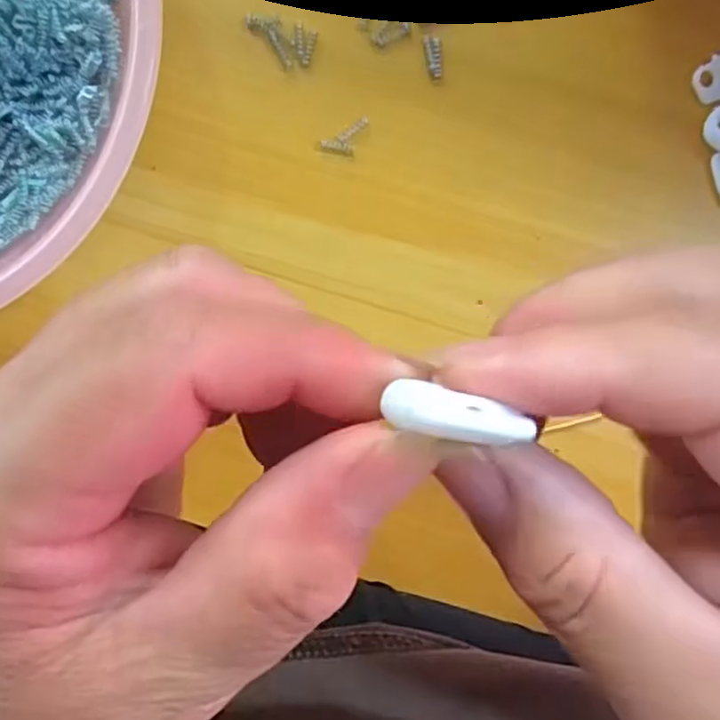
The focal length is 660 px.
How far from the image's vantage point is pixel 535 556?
0.104 m

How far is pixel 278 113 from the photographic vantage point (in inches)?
8.89

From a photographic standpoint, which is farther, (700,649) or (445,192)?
(445,192)

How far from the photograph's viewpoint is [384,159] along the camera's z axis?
22.4 cm

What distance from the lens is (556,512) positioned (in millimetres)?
103

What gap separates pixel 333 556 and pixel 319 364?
0.028m

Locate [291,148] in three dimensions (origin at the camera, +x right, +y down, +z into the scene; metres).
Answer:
(-0.023, -0.072, 0.227)

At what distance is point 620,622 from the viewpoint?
100 mm

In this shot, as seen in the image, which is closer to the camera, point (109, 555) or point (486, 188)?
point (109, 555)

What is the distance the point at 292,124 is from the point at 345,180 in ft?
0.085

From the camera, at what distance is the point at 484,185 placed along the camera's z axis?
221mm

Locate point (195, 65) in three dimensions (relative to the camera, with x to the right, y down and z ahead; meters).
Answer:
(-0.056, -0.100, 0.225)

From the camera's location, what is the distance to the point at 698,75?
0.703 ft

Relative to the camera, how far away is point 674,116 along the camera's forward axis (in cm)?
21.7

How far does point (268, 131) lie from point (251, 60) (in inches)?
0.94

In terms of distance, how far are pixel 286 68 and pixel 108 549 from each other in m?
0.177

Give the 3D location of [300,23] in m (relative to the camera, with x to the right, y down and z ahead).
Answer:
(-0.020, -0.112, 0.222)

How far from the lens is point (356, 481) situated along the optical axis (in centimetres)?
9.7

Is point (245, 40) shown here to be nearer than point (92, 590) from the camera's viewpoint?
No

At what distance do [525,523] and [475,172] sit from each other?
147 millimetres

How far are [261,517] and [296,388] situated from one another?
0.019 metres
